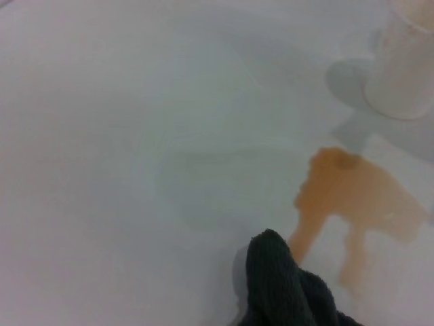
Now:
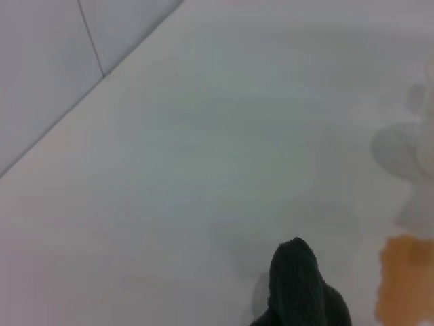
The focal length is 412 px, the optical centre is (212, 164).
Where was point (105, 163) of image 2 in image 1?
[67, 41]
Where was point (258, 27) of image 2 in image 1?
out of view
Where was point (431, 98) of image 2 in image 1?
[387, 26]
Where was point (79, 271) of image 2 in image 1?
[27, 128]
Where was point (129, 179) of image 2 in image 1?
[89, 59]
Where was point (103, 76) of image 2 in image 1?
out of view
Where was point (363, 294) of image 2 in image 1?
[288, 186]
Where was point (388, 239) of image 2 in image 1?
[320, 149]
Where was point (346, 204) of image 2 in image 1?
[291, 116]
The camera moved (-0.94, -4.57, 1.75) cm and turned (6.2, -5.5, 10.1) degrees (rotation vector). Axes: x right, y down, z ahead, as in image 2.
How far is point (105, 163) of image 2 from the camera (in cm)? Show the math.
Same point in image 1: (67, 41)
Lens distortion: small
Without the rotation = (67, 41) rotated by (-6.2, 5.5, -10.1) degrees = (98, 113)
Disparity in y = 113 - 163 = -50 px
Pixels from centre = 113 - 164 = -51 px
Depth = (focal length * move down - pixels from centre * move ahead) / disparity = (412 * (-4.57) - (-51) * 1.75) / (-50) = (-1882.84 - (-89.25)) / (-50) = -1793.59 / (-50) = 35.9 cm
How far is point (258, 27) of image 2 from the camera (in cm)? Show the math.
Same point in image 1: out of view, so can't triangulate
Depth: about 51.9 cm
